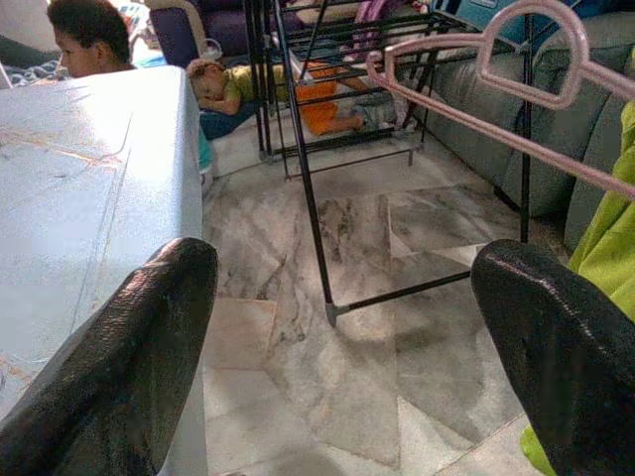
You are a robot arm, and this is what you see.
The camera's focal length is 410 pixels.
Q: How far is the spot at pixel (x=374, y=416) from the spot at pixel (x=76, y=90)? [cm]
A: 76cm
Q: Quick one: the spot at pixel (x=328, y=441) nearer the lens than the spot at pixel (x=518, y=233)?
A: yes
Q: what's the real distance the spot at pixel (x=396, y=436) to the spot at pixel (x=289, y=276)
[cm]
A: 49cm
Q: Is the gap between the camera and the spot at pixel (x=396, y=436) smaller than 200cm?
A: yes
